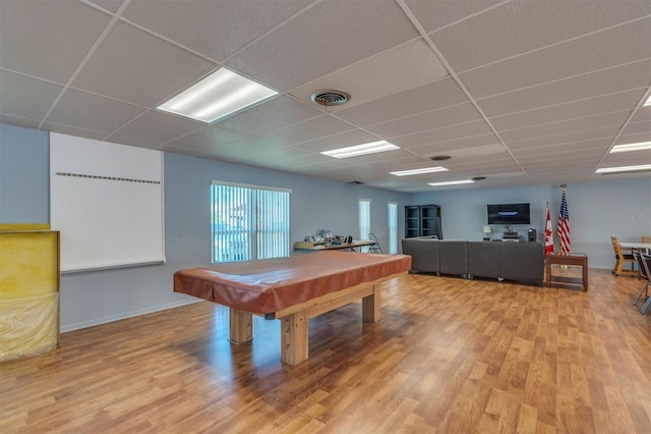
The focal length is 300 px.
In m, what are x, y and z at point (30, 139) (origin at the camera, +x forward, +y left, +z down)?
(3.35, 3.29, -0.87)

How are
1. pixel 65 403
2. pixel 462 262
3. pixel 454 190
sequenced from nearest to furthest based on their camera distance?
pixel 65 403, pixel 462 262, pixel 454 190

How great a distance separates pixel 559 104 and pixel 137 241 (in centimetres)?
508

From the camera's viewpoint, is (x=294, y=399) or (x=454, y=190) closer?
(x=294, y=399)

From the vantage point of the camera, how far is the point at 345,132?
3.52 metres

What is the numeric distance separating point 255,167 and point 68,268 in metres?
3.10

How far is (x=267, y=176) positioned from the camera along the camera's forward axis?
5.84 m

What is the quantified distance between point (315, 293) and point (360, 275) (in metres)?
0.71

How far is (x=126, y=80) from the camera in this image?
2.20 metres

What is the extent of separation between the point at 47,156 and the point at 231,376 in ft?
10.8

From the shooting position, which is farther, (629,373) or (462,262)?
(462,262)

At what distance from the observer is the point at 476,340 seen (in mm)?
3195

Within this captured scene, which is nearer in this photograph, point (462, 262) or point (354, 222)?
point (462, 262)

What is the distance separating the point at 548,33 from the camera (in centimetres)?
165

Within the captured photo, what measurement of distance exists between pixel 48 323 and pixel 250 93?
3.10 metres

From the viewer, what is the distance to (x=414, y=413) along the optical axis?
79.1 inches

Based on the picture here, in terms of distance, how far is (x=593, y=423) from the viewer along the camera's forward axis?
188cm

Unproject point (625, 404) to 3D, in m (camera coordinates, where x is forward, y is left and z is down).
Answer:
(2.06, -2.05, 1.29)

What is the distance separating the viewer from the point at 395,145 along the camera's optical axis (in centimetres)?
410

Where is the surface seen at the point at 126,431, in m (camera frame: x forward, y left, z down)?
(1.85, 1.22, 1.31)

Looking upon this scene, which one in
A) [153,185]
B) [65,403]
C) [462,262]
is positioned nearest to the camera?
[65,403]

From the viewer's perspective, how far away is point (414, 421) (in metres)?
1.93

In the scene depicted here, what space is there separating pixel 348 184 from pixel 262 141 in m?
4.38
